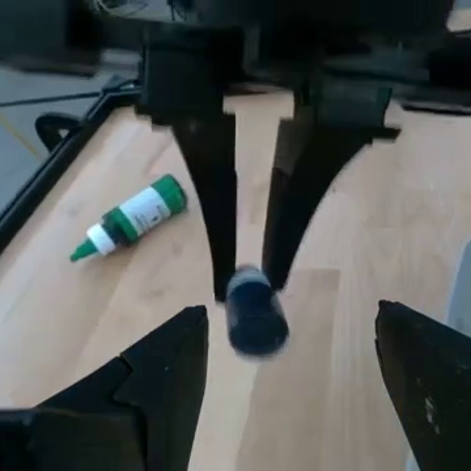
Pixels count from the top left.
The bottle located at x=160, y=202 less wide than 2 centimetres?
Answer: No.
How long do you think the bottle located at x=160, y=202 is? I need it in centimetres.
Answer: ~11.8 centimetres.
